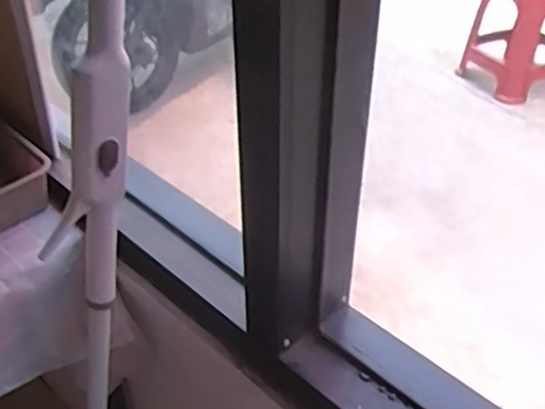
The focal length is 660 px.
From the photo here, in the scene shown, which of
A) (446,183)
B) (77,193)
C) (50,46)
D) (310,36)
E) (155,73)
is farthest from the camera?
(155,73)

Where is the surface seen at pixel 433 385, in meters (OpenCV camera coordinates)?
(0.138, 0.157, 0.571)

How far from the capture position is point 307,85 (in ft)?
1.515

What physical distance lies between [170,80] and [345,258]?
2.077 metres

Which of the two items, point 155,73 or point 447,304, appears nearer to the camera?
point 447,304

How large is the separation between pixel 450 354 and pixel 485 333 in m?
0.118

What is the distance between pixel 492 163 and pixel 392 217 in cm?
39.4

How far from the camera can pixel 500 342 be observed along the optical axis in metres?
1.675

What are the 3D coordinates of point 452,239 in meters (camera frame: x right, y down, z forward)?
(0.545, 0.109, 2.059)

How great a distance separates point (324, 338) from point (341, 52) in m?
0.275

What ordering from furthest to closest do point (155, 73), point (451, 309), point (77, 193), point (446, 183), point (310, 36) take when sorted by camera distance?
point (155, 73)
point (446, 183)
point (451, 309)
point (77, 193)
point (310, 36)

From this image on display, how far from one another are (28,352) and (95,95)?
39.2cm

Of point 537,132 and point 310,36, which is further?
point 537,132

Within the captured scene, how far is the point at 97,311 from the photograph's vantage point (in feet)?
2.235

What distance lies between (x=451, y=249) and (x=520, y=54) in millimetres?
1051

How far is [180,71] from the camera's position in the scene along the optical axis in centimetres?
255.8

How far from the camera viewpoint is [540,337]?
66.48 inches

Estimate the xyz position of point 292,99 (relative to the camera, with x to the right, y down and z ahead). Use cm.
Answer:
(1.3, -7.0, 45.2)

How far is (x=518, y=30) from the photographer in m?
2.635

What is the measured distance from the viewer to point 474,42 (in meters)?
2.771

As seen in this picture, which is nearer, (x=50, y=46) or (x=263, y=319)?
(x=263, y=319)

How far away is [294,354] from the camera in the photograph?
0.602m

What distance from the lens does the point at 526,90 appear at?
8.815ft
